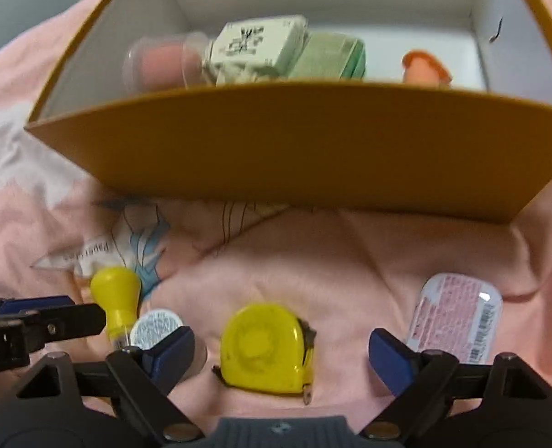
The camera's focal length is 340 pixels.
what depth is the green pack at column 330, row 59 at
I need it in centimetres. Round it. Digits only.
23
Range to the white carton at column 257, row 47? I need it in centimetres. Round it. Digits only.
25
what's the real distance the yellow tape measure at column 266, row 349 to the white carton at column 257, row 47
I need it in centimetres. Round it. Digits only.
22
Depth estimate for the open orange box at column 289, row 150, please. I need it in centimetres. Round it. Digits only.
16
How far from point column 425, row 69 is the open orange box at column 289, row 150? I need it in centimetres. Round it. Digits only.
13
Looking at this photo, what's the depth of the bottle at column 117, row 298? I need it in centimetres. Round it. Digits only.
22
